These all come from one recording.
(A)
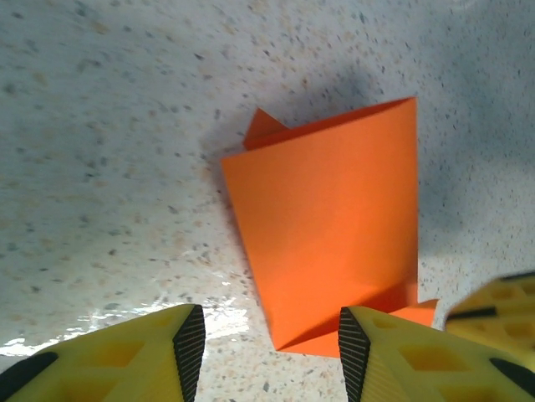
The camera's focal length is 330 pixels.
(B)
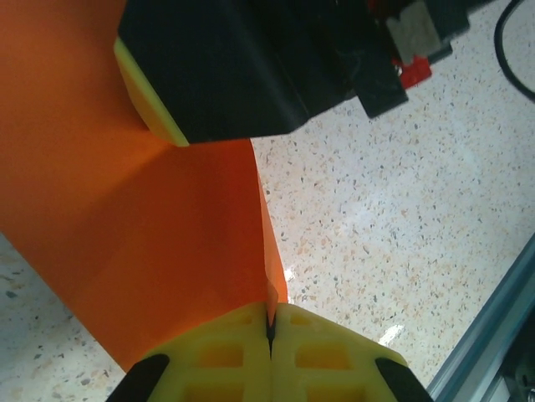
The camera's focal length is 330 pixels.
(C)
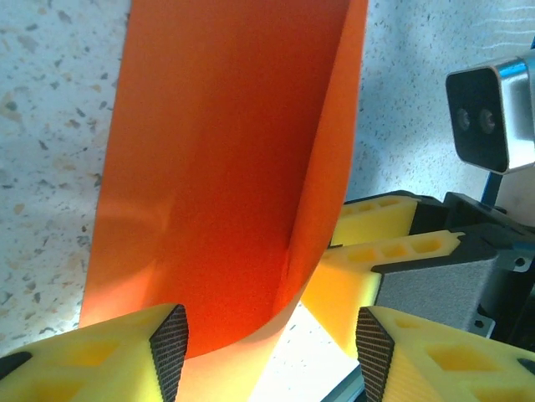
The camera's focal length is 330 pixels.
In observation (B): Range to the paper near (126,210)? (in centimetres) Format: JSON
{"estimate_cm": 12.6}
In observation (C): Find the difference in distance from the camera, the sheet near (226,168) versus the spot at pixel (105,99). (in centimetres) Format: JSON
{"estimate_cm": 3.5}
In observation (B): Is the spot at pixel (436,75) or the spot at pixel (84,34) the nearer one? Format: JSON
{"estimate": "spot at pixel (84,34)"}
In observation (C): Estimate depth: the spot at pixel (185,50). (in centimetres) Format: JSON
{"estimate_cm": 9.7}
